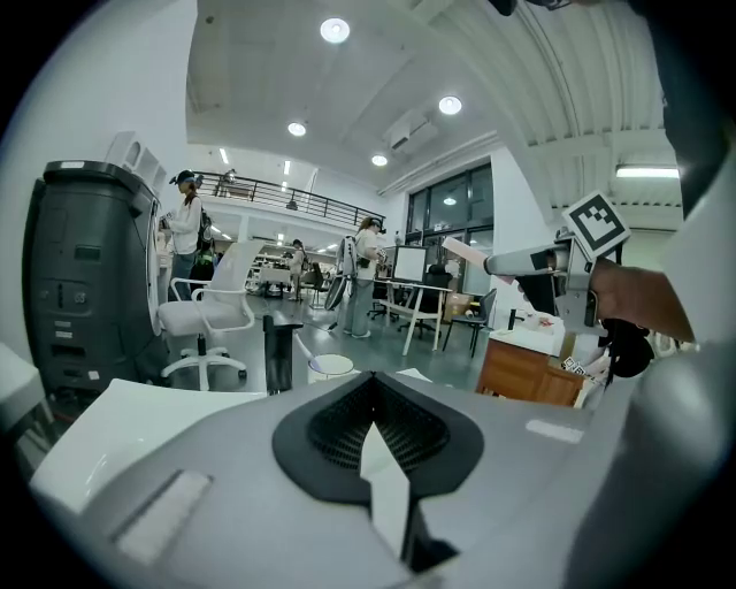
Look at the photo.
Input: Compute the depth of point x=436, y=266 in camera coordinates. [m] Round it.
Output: I'd say 2.7 meters.
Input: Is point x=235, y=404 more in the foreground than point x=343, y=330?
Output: Yep
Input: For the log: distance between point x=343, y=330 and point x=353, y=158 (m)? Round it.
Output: 6.2 meters or so.
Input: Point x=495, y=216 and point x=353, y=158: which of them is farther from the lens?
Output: Point x=353, y=158 is deeper.
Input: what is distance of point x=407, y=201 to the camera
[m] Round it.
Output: I'd estimate 6.2 meters.
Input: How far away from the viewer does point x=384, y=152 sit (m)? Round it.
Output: Maybe 5.0 meters.
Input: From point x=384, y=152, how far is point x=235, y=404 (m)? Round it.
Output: Estimated: 6.9 meters.
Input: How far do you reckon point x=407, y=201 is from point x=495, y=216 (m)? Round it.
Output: Close to 3.6 meters.
